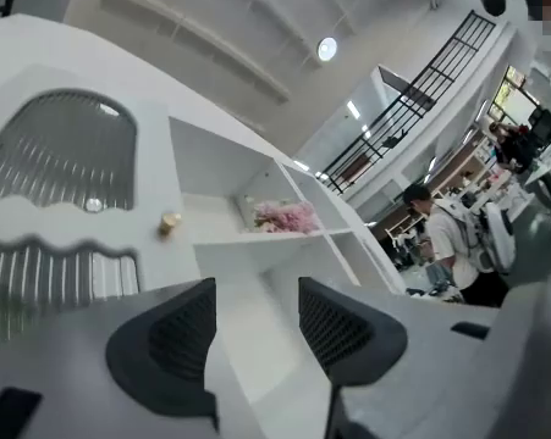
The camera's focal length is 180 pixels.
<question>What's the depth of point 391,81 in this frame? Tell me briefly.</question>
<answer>About 3.70 m from the camera.</answer>
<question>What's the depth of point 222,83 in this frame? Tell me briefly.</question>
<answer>3.54 m.</answer>
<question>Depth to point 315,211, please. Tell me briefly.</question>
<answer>Looks like 0.81 m.</answer>
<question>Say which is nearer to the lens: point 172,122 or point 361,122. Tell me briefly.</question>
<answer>Looks like point 172,122.</answer>
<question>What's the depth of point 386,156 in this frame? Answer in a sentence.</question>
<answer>It's 3.45 m away.</answer>
